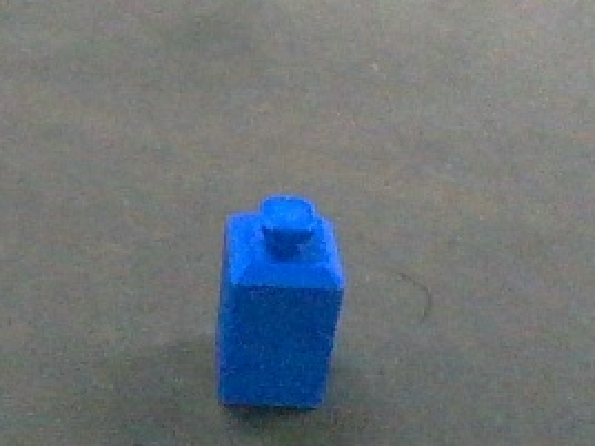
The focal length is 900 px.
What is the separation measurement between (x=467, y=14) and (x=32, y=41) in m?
0.394

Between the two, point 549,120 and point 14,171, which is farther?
point 549,120

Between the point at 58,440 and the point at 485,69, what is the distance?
1.608ft

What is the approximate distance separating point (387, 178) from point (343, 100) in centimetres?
10.9

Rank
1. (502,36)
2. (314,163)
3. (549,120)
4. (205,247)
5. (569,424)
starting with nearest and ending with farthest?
(569,424) < (205,247) < (314,163) < (549,120) < (502,36)

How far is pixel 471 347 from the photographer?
17.52 inches

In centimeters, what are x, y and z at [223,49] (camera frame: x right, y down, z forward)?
(-5.9, -13.9, 70.9)

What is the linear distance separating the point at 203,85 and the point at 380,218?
0.642 ft

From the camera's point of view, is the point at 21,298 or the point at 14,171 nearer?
the point at 21,298

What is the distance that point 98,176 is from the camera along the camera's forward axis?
53.1 cm

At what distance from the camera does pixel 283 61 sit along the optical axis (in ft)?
2.310

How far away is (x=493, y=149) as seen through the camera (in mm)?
618

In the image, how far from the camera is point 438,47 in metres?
0.760

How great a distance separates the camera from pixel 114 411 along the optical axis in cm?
38.1

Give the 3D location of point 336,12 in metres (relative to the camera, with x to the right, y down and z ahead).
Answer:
(0.034, -0.190, 0.808)

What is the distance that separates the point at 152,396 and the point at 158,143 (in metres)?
0.224

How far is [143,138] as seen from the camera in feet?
1.885

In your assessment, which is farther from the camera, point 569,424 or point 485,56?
point 485,56

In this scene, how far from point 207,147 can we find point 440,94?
20.0 cm

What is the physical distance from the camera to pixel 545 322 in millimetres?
469

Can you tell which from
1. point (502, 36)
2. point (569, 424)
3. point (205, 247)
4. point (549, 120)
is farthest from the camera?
point (502, 36)

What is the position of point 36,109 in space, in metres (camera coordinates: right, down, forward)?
(-0.177, -0.077, 0.592)

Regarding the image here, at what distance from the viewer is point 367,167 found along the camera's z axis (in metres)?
0.577
